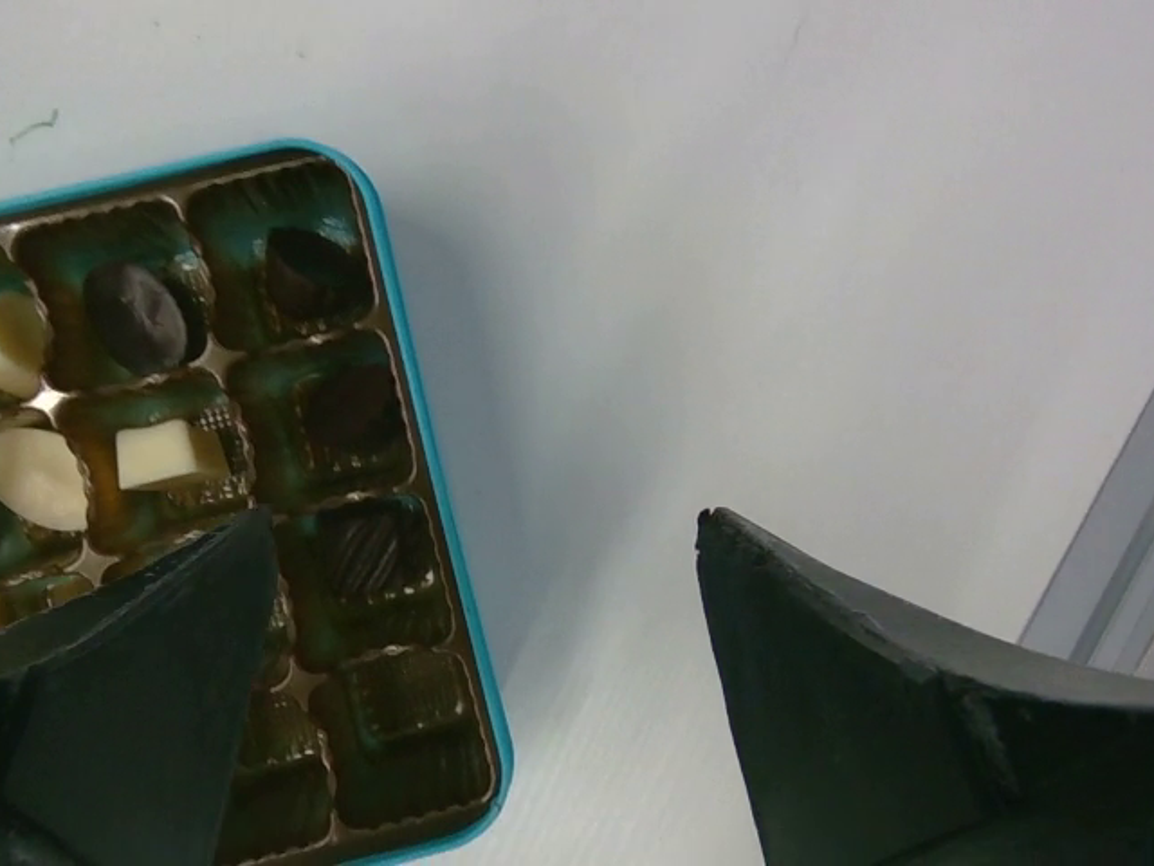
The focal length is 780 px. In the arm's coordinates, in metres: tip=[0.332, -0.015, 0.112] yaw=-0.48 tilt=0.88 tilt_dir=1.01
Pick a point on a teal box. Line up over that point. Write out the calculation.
Teal box: pixel (444, 524)
Going straight down, the gripper lands at: (455, 485)
Offset right in the picture ≈ -0.005 m
Offset up in the picture ≈ -0.006 m
Picture right, in the arm's axes = (cos(yaw), sin(yaw)) = (cos(-0.48), sin(-0.48)) = (0.887, -0.462)
Picture up, in the arm's axes = (-sin(yaw), cos(yaw)) = (0.462, 0.887)
Move = offset right * picture right + offset up * picture up = -0.005 * (0.887, -0.462) + (-0.006) * (0.462, 0.887) = (-0.007, -0.003) m
Goal = tip + move = (0.332, -0.015) + (-0.007, -0.003) = (0.325, -0.018) m
Distance to move = sqrt((-0.007)^2 + (-0.003)^2) = 0.008 m
Lined up already (within 0.02 m)? 0.008 < 0.02, so yes
